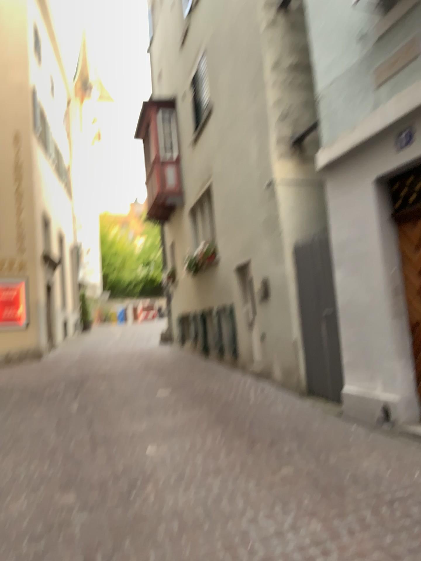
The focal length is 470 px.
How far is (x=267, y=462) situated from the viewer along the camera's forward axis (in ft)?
12.8

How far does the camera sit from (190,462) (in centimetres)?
405

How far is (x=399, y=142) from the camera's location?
427cm

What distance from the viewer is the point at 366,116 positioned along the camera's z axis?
14.9 feet

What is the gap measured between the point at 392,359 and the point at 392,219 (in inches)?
52.6

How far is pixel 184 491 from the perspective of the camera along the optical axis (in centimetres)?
349

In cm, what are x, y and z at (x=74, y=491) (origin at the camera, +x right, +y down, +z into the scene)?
(-105, 163, 363)

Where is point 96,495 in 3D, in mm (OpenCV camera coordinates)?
(-859, 1620, 3541)

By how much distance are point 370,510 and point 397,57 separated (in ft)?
12.2

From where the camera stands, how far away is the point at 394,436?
4.29m

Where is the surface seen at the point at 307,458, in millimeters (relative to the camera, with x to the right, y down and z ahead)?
(790, 1480, 3910)

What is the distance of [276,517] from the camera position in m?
2.96

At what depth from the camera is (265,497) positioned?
3.25m

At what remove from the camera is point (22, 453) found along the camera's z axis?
450cm
